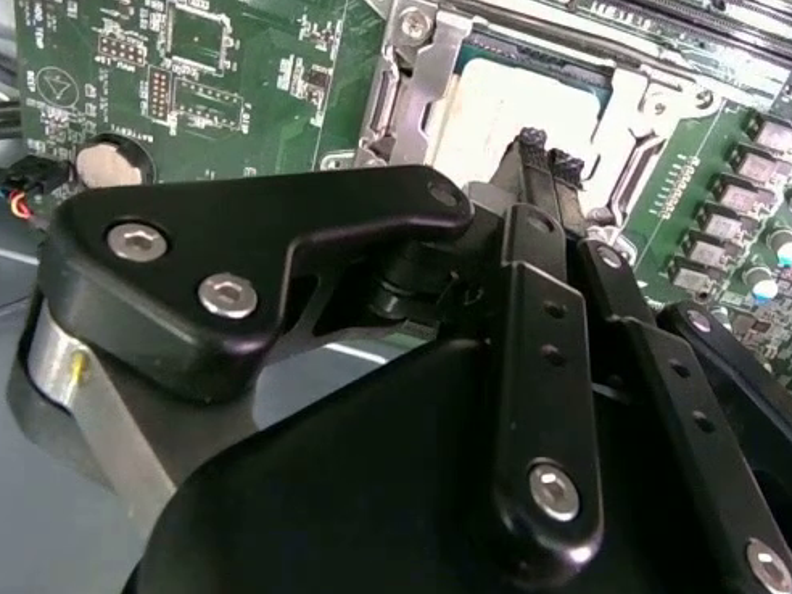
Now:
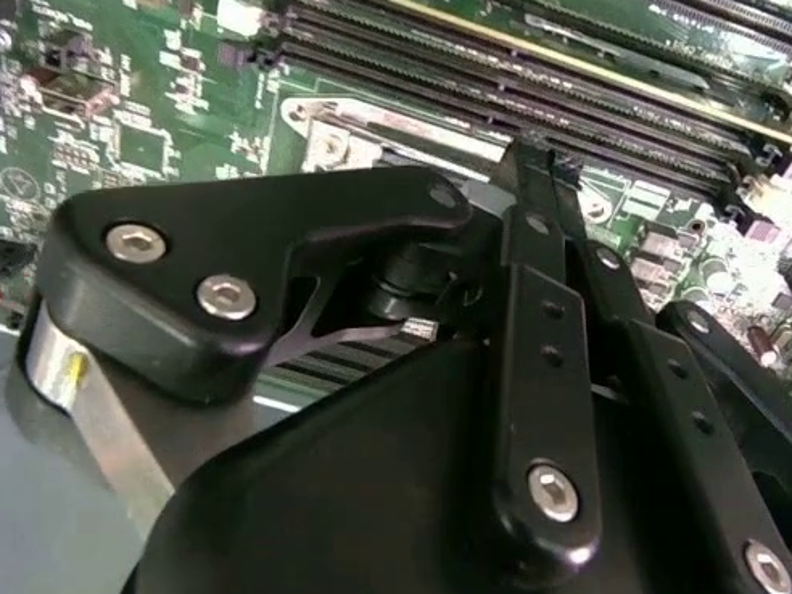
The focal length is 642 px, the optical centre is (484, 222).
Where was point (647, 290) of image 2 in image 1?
[754, 196]
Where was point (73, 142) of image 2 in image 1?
[119, 33]
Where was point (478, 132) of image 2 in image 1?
[579, 8]
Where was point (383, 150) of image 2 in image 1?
[473, 29]
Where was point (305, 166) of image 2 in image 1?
[383, 50]
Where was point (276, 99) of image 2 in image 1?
out of view
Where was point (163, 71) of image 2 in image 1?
out of view
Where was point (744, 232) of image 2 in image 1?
out of view
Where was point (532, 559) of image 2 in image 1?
on the gripper
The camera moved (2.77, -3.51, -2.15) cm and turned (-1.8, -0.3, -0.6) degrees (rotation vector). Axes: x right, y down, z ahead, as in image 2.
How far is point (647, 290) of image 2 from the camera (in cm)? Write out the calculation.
In image 1: (754, 196)
Lens distortion: small
Corrected for the turn = (754, 196) rotated by (1.8, 0.3, 0.6) degrees = (759, 179)
Shift in x = 759 − 647 = 112 px
Pixels from centre = 759 − 484 = 275 px
Depth = (focal length × move right − pixels from centre × move ahead) / shift = (642 × 2.77 − 275 × (-2.15)) / 112 = (1778.34 − (-591.25)) / 112 = 2369.59 / 112 = 21.2 cm
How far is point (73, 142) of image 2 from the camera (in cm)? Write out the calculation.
In image 1: (119, 33)
Lens distortion: small
Corrected for the turn = (119, 33) rotated by (1.8, 0.3, 0.6) degrees = (122, 8)
Shift in y = 8 − 142 = -134 px
Pixels from centre = 8 − 222 = -214 px
Depth = (focal length × move down − pixels from centre × move ahead) / shift = (642 × (-3.51) − (-214) × (-2.15)) / (-134) = (-2253.42 − 460.1) / (-134) = -2713.52 / (-134) = 20.3 cm
